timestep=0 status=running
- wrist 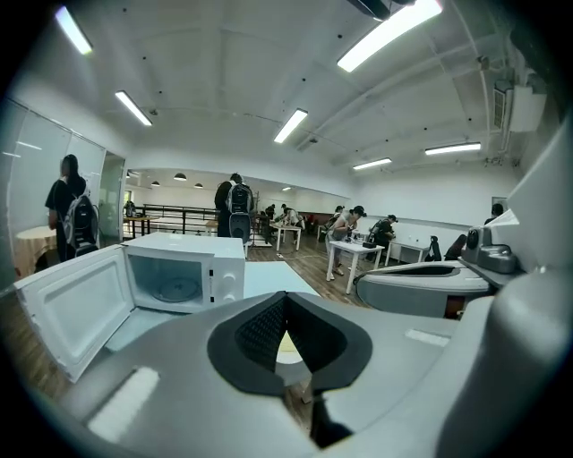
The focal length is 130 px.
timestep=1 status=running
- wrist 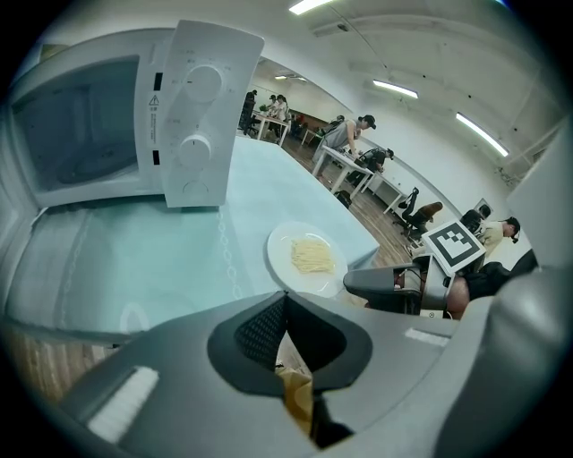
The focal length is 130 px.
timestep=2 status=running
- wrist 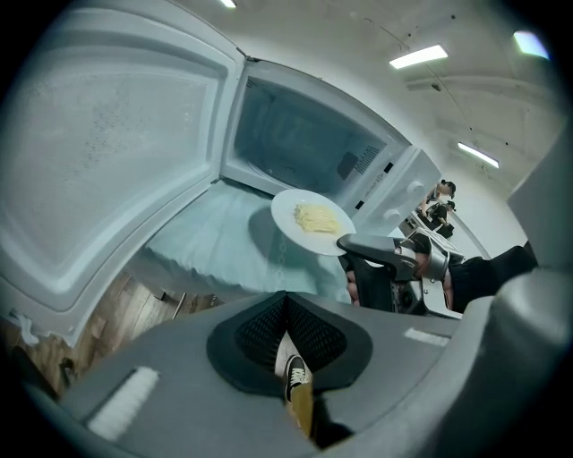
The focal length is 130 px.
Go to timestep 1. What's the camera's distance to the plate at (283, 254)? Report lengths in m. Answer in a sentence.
The distance between the lens and the plate at (283, 254) is 0.21 meters.
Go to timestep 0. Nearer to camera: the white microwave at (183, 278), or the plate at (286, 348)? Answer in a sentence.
Comparing the white microwave at (183, 278) and the plate at (286, 348), the smaller distance from the camera belongs to the plate.
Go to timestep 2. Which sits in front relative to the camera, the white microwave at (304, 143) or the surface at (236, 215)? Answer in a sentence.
In the comparison between the white microwave at (304, 143) and the surface at (236, 215), the closer to the camera is the surface at (236, 215).
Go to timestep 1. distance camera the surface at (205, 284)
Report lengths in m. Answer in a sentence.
Measured from the camera, the surface at (205, 284) is 0.14 meters away.
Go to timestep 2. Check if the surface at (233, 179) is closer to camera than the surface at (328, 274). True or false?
false
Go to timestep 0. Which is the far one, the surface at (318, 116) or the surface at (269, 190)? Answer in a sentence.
Of the surface at (318, 116) and the surface at (269, 190), the camera is farther from the surface at (269, 190).
